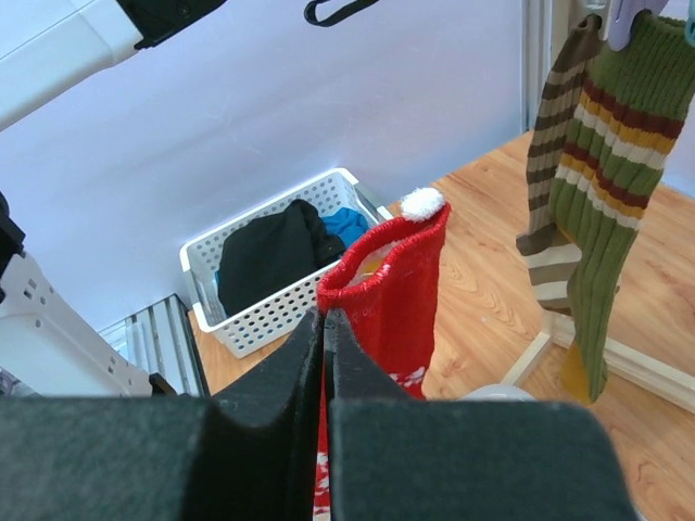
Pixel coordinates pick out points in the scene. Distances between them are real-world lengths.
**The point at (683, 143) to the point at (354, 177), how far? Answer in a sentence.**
My estimate is 46.7 cm.

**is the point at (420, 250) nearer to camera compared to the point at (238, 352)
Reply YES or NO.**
YES

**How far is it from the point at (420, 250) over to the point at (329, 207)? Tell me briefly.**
Straight line: 63.3 cm.

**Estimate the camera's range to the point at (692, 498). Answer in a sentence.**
The camera is 41.3 cm from the point at (692, 498).

